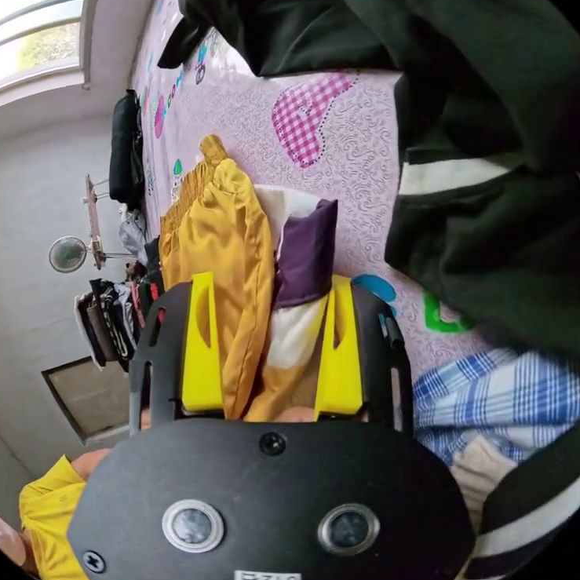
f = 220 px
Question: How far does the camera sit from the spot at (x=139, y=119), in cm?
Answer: 70.2

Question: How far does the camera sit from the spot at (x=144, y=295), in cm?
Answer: 75.7

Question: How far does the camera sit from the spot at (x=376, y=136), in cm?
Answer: 12.0

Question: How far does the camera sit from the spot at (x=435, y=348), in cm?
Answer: 13.3

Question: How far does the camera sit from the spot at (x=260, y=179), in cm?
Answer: 21.8

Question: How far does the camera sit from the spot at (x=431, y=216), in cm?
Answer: 9.6

